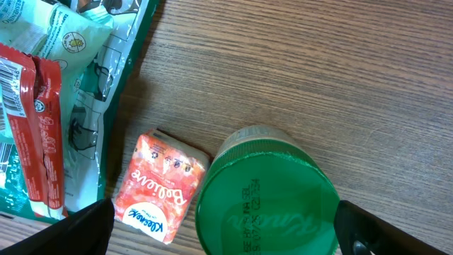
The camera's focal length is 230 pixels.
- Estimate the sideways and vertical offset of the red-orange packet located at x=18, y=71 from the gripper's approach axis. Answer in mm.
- left 107mm and up 48mm
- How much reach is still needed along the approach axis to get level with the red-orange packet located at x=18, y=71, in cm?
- 4.7cm
